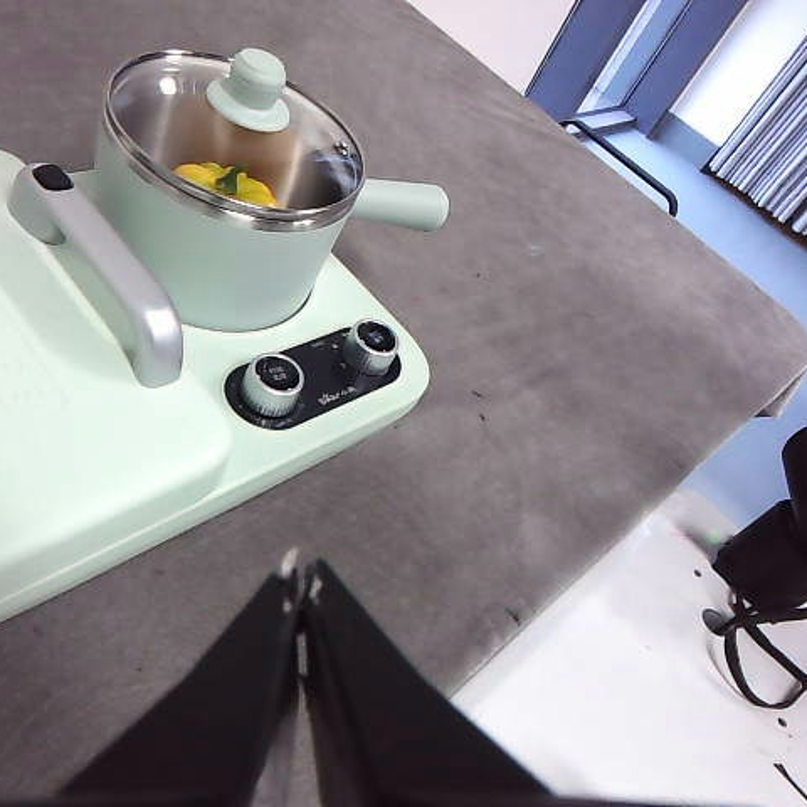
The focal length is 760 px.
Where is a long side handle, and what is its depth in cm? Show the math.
Location: (51, 209)
Edges: (25, 168), (179, 372)
Size in pixels = √((179 − 25)² + (372 − 168)²) = 256 px
Physical size ≈ 13.5 cm
Distance = focal length × physical size / size in pixels = 760 × 13.5 / 256 = 40.1 cm
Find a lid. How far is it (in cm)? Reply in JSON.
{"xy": [182, 108], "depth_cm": 45.1}
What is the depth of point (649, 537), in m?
0.554
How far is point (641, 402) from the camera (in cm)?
65.9
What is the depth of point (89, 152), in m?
0.627
